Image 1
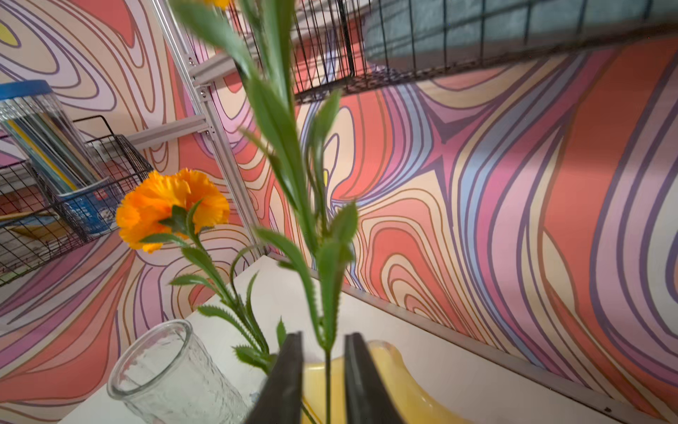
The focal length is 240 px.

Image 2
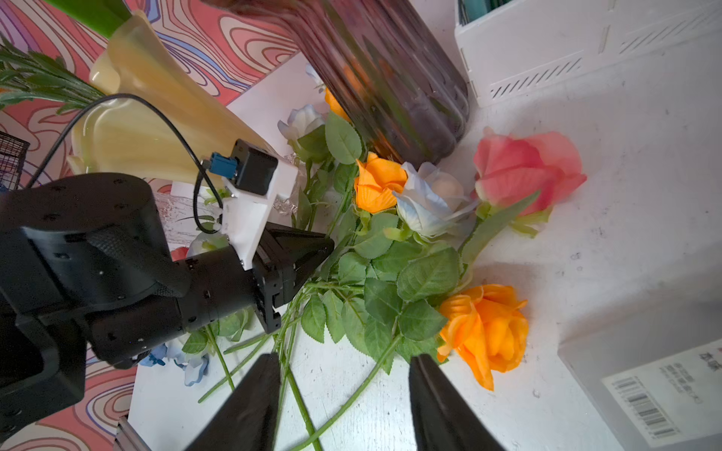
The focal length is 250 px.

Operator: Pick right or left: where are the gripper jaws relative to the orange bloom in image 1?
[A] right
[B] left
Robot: [A]
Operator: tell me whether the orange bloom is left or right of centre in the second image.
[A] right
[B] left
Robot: [A]
